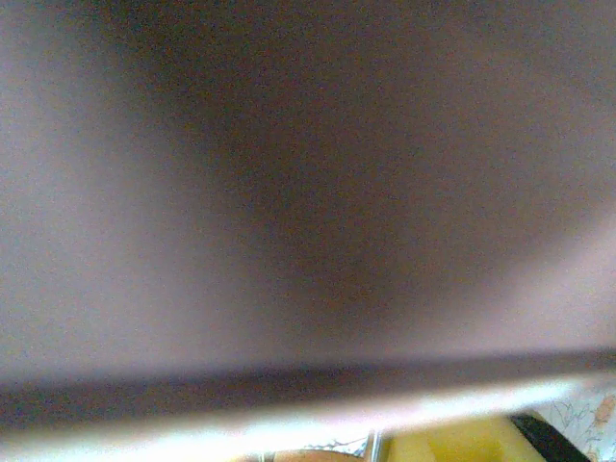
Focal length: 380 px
**Question:** What is the depth value of pixel 582,441 in mm? Tell me briefly.
**Answer:** Relative to the camera, pixel 582,441 sits at a depth of 211 millimetres.

**Question:** Along the viewing direction, how far away is pixel 586,410 in mm? Tell me briefly.
**Answer:** Pixel 586,410 lies at roughly 206 millimetres from the camera.

**Question:** Please tell me the depth of pixel 554,411 as seen from the camera. (Unit: mm) Tell me briefly.
**Answer:** Measured from the camera, pixel 554,411 is 191 millimetres away.

**Question:** Estimate the real-world distance between pixel 554,411 and pixel 582,441. (Unit: mm) Tell me briefly.
**Answer:** A string stretched from pixel 554,411 to pixel 582,441 would measure 44 millimetres.

